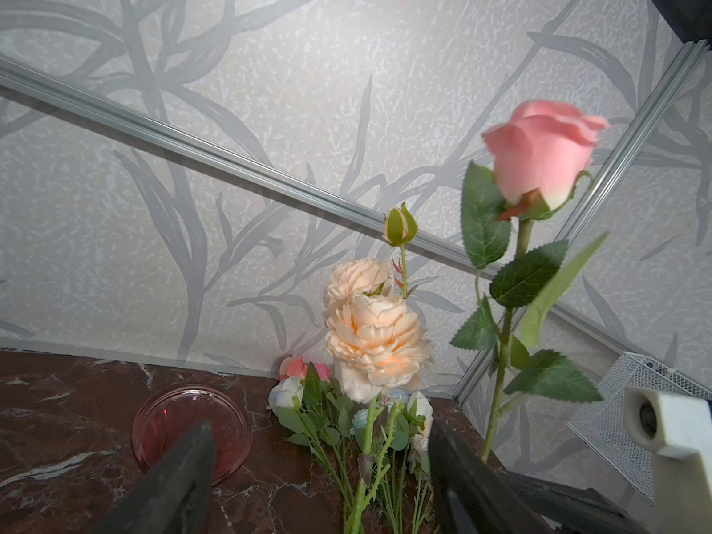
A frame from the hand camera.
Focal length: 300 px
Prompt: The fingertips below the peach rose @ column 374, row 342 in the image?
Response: Yes.

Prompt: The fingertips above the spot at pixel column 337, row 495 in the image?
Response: Yes.

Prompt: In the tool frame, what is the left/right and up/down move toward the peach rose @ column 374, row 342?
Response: It's 1.4 in right and 1.4 in down.

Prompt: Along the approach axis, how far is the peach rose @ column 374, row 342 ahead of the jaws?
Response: Roughly 3.4 in.

